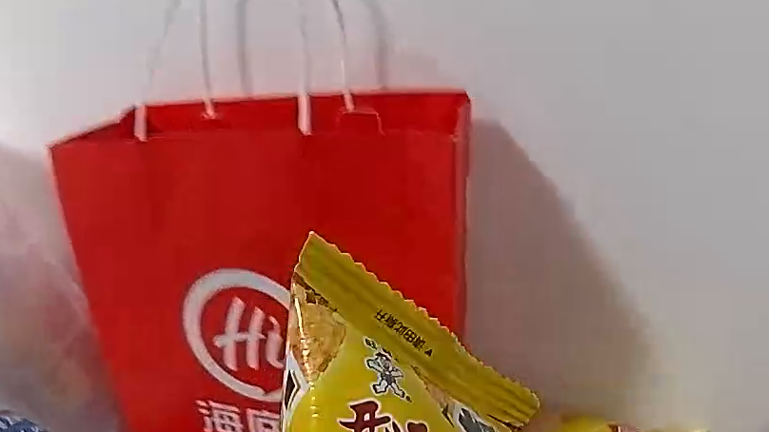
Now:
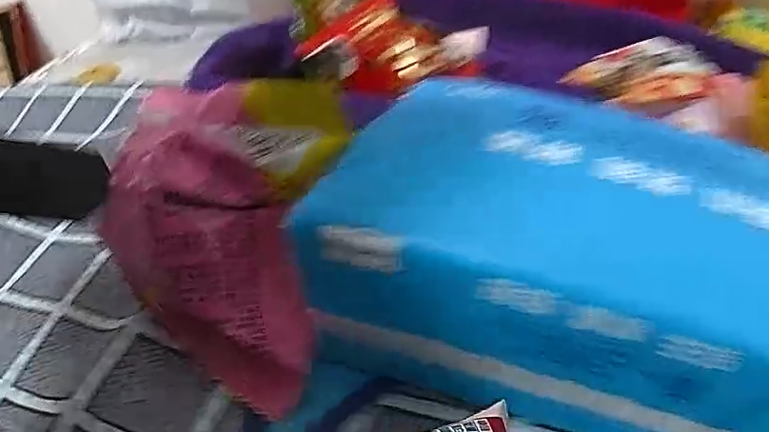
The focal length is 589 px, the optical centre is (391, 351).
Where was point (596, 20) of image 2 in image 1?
out of view
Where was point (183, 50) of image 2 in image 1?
out of view
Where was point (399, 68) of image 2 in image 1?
out of view
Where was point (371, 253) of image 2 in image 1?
out of view
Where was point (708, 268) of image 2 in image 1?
out of view
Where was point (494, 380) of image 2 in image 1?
out of view
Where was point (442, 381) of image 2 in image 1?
out of view
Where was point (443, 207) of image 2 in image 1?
out of view
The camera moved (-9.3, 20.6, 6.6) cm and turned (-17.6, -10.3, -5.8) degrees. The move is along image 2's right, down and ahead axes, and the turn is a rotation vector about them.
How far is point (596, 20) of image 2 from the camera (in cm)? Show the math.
In image 1: out of view, so can't triangulate
Depth ≈ 31.1 cm
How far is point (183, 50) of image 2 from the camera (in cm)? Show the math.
In image 1: out of view, so can't triangulate
Depth ≈ 37.7 cm
